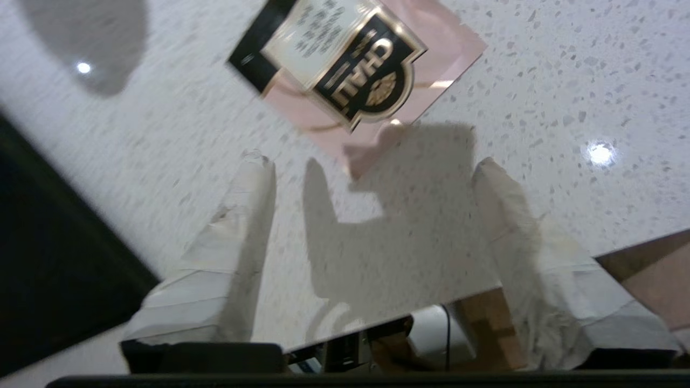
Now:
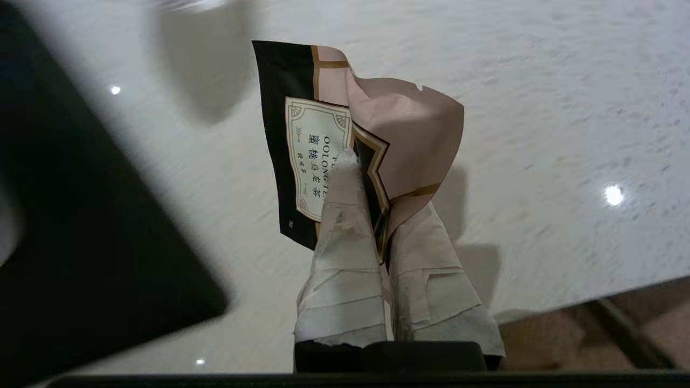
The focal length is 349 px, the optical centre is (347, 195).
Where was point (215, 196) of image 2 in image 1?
[127, 177]
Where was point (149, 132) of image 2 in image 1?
[39, 107]
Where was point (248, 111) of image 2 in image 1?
[144, 76]
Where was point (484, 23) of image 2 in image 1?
out of view
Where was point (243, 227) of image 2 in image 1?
[163, 209]
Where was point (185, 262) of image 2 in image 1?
[108, 251]
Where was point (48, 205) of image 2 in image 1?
out of view
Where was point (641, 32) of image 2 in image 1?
out of view
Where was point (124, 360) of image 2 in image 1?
[67, 356]
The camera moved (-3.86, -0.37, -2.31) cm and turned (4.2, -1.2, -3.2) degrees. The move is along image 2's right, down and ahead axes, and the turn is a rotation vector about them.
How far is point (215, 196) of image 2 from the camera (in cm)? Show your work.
Match in image 1: (127, 177)
Lens distortion: small
With the camera's turn undone = (127, 177) rotated by (-4.2, 1.2, 3.2) degrees = (138, 191)
Disparity in x = 138 - 215 = -77 px
Pixels from centre = 138 - 347 = -209 px
Depth = (focal length * move right - pixels from centre * move ahead) / disparity = (349 * (-3.86) - (-209) * (-2.31)) / (-77) = (-1347.14 - 482.79) / (-77) = -1829.93 / (-77) = 23.8 cm
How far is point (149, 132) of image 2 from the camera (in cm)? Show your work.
Match in image 1: (39, 107)
Lens distortion: small
With the camera's turn undone = (39, 107) rotated by (-4.2, 1.2, 3.2) degrees = (61, 119)
Disparity in x = 61 - 149 = -88 px
Pixels from centre = 61 - 347 = -286 px
Depth = (focal length * move right - pixels from centre * move ahead) / disparity = (349 * (-3.86) - (-286) * (-2.31)) / (-88) = (-1347.14 - 660.66) / (-88) = -2007.8 / (-88) = 22.8 cm
